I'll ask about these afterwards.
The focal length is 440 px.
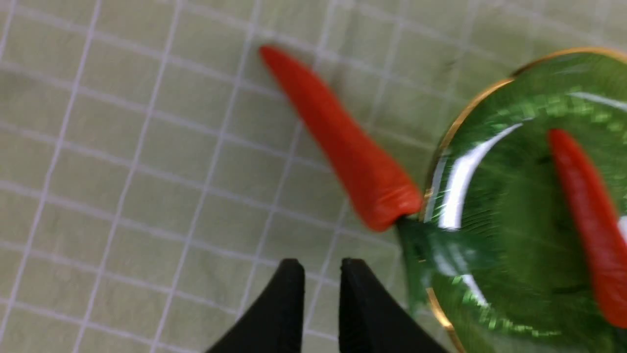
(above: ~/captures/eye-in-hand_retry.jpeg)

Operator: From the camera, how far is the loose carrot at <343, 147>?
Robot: 27.3 cm
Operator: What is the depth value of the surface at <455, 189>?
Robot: 31.4 cm
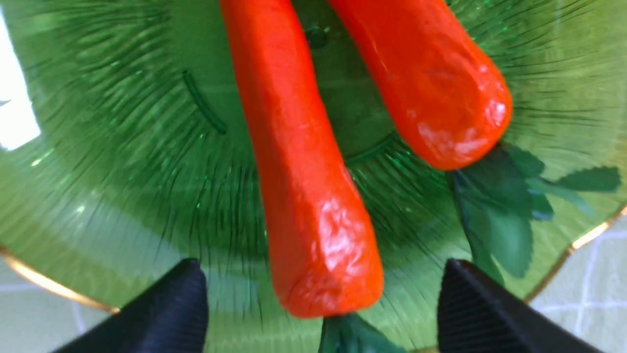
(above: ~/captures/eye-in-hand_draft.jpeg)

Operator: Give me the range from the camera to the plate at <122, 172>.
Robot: 17.0 cm
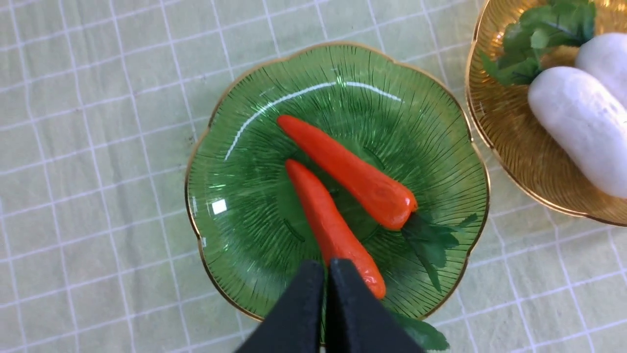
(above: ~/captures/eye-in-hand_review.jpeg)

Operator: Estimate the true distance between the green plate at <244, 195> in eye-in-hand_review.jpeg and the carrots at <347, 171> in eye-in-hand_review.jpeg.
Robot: 9.7 cm
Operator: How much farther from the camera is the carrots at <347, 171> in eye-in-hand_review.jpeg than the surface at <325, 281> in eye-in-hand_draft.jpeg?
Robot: 23.0 cm
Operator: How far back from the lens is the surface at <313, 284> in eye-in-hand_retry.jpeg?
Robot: 32.2 cm
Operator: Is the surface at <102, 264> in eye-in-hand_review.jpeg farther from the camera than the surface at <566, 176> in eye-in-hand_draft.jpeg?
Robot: yes
